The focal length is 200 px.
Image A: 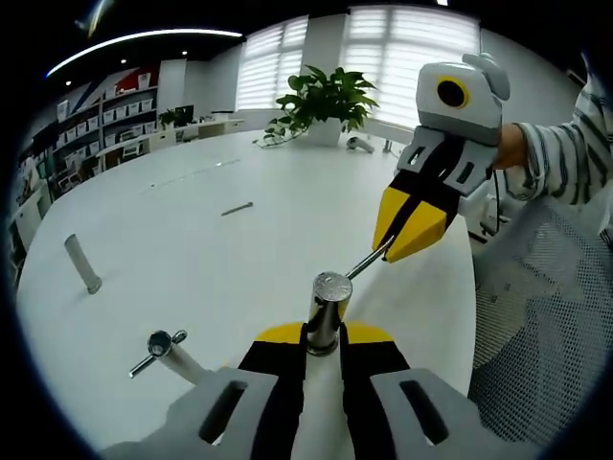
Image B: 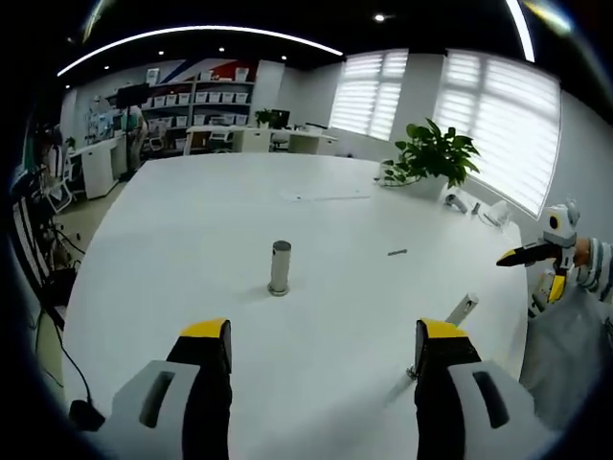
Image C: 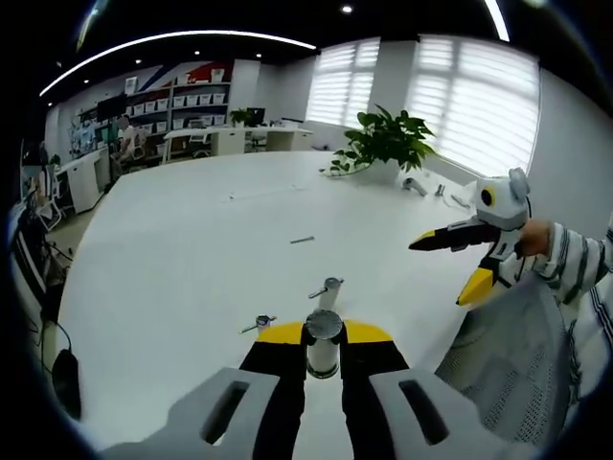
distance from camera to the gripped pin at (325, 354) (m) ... 0.108
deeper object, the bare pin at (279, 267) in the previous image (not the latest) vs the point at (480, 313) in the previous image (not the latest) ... point at (480, 313) in the previous image (not the latest)
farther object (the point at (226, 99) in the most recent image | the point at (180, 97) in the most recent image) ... point at (226, 99) in the most recent image
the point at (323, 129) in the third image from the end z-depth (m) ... 0.724
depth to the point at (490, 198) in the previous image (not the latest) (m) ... 1.693
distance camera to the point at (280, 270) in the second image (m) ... 0.215
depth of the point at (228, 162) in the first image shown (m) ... 0.487
